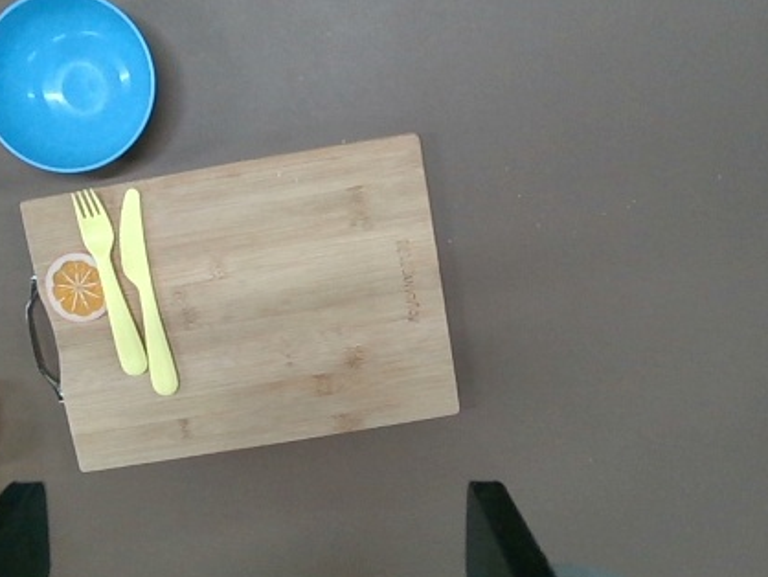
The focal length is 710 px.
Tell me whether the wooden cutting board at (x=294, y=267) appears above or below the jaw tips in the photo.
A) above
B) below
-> A
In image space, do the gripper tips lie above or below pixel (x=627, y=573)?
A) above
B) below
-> A
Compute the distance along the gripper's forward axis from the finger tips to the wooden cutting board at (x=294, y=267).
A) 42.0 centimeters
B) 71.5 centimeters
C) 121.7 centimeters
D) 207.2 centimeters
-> A
